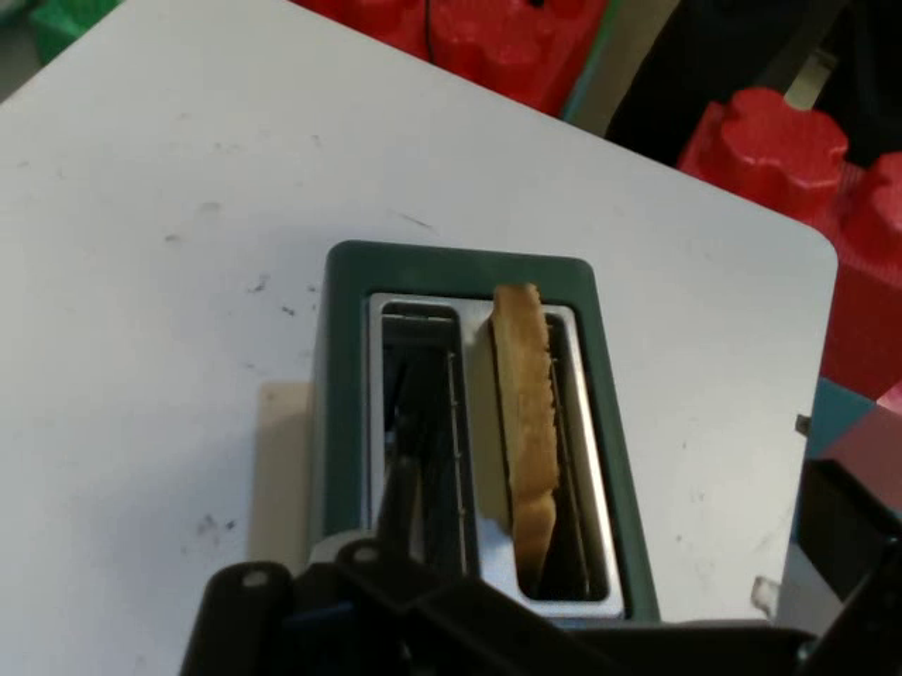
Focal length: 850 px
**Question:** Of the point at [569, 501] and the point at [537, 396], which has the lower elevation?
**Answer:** The point at [569, 501]

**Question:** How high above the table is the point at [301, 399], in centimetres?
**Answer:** About 0.0 centimetres

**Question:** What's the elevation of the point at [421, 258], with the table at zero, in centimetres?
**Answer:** About 16.1 centimetres

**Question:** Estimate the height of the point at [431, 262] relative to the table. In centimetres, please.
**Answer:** About 16.1 centimetres

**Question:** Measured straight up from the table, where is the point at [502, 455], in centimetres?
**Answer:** About 16.2 centimetres

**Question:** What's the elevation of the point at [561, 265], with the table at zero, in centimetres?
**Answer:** About 16.1 centimetres

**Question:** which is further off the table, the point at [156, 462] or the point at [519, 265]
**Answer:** The point at [519, 265]

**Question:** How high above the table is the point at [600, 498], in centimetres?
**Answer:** About 16.2 centimetres

